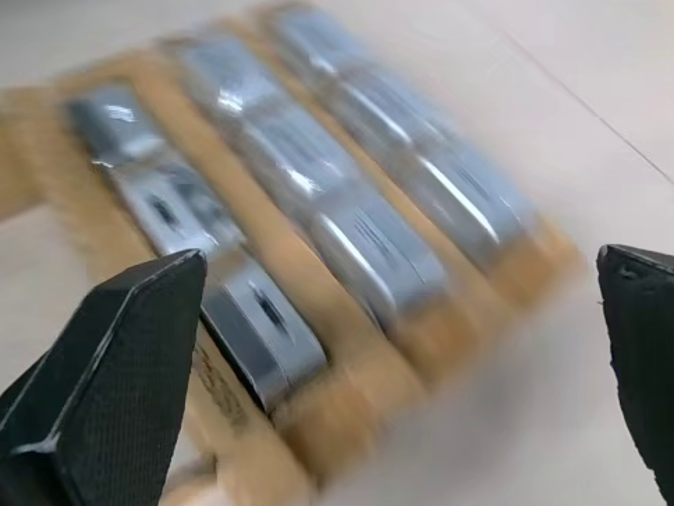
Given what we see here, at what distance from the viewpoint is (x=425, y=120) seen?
0.22 metres

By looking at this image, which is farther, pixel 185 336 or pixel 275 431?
pixel 275 431

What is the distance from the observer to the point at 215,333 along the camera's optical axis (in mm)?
166

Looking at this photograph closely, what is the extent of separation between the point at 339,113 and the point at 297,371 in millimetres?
112

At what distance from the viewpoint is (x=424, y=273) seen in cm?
18.2

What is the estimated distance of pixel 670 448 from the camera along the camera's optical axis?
0.249ft

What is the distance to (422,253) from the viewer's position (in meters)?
0.19

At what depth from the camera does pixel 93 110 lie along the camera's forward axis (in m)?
0.20

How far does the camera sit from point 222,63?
0.737ft

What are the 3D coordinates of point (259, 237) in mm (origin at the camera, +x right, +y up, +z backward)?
(-27, 5, -192)

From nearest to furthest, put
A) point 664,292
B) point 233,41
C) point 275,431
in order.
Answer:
point 664,292, point 275,431, point 233,41

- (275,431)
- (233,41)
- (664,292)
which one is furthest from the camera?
(233,41)

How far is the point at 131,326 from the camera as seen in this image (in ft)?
0.23

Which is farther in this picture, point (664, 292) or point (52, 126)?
point (52, 126)

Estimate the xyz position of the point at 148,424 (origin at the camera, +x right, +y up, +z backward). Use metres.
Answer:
(-0.025, -0.023, -0.075)

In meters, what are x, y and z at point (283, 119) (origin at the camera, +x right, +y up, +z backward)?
(-0.021, 0.052, -0.213)

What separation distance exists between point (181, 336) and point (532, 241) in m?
0.15

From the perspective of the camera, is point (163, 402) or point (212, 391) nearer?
point (163, 402)

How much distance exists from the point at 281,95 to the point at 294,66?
0.02 m

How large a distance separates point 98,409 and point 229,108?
169 millimetres

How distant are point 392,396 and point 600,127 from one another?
228mm

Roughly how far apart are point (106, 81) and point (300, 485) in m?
0.17

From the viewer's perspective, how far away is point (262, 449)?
6.11 inches
